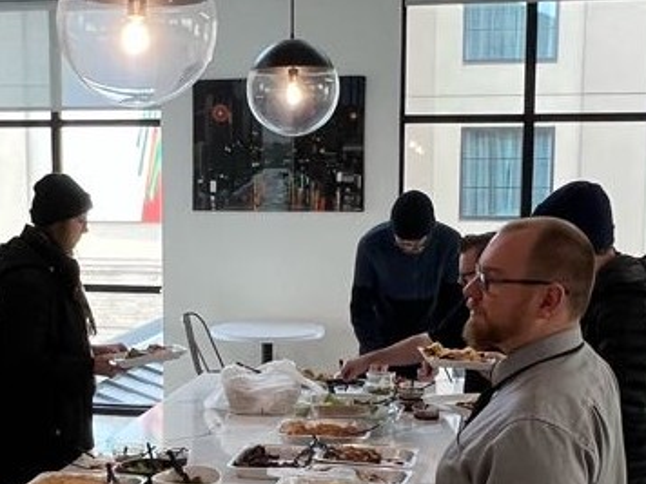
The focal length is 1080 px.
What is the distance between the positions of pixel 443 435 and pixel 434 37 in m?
4.34

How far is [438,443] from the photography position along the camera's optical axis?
3380 millimetres

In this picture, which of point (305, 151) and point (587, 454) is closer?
point (587, 454)

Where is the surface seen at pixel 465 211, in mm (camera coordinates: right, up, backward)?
(950, 200, -7383)

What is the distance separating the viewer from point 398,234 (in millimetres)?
4678

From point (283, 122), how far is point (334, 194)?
2.80 metres

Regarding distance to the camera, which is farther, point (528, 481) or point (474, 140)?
point (474, 140)

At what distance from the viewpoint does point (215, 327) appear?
6928mm

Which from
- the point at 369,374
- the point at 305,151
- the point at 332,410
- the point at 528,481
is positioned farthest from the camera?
the point at 305,151

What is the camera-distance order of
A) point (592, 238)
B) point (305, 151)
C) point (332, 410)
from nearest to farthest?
point (592, 238)
point (332, 410)
point (305, 151)

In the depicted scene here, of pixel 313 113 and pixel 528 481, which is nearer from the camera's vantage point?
pixel 528 481

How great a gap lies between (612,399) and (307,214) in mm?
5277

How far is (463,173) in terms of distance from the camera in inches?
290

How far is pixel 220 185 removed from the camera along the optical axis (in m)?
7.20

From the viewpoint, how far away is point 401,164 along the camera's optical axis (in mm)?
7152

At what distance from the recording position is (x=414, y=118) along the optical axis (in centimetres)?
730

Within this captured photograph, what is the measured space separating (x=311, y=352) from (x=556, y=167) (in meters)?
2.03

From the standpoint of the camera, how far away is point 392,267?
480 cm

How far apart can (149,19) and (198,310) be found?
16.3 feet

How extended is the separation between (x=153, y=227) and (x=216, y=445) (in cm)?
496

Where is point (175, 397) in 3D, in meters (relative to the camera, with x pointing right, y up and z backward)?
(-0.56, -0.59, -3.99)

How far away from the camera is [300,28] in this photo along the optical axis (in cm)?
710

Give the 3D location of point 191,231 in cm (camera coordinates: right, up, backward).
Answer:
(-90, 7, -727)
